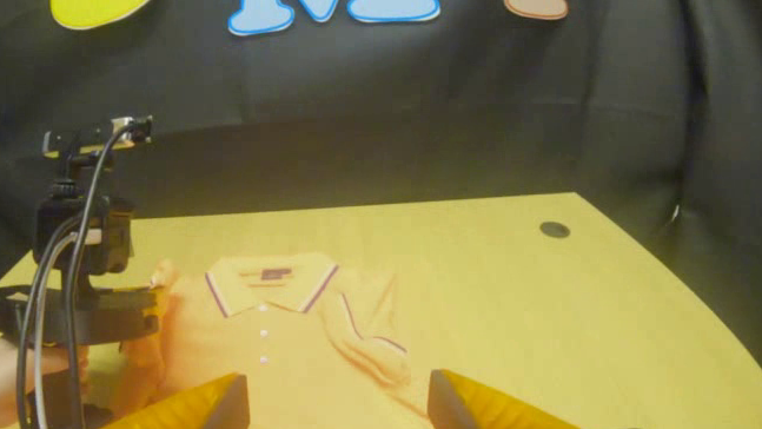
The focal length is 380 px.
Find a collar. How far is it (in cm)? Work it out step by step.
Position in the image: (233, 274)
Endpoints: (209, 288), (329, 281)
Span in the image = √((329 − 209)² + (288 − 281)²) = 120 px
True span ≈ 15.1 cm
Depth = focal length × true span ÷ span in the image = 380 × 15.1 ÷ 120 = 47.8 cm
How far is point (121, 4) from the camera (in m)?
0.497
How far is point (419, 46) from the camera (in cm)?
56.1
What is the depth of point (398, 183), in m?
0.668
